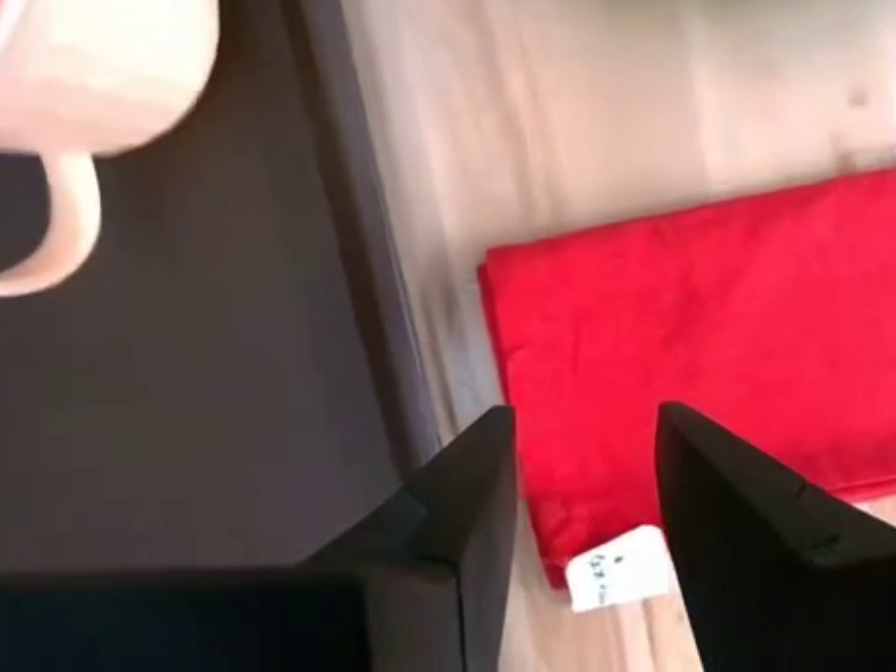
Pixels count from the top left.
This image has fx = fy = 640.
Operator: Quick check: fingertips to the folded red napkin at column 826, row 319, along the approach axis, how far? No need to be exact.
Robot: 10 centimeters
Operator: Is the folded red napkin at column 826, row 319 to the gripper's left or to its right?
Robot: right
